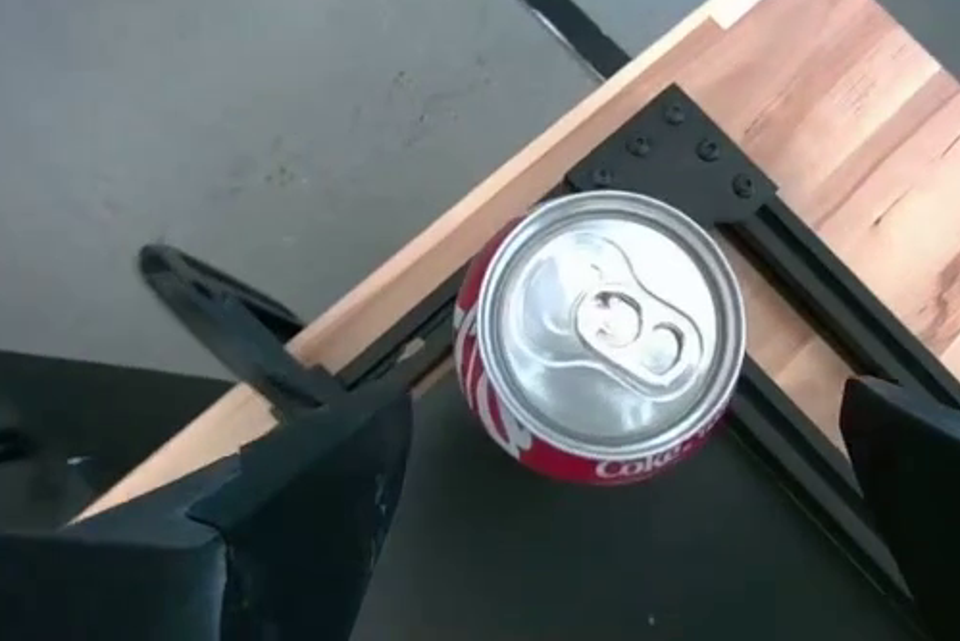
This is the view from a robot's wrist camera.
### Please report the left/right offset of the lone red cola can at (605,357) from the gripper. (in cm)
0.3 to the left

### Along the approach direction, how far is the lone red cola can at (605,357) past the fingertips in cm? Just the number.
1.3

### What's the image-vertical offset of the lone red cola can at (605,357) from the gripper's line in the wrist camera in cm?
0.3 up

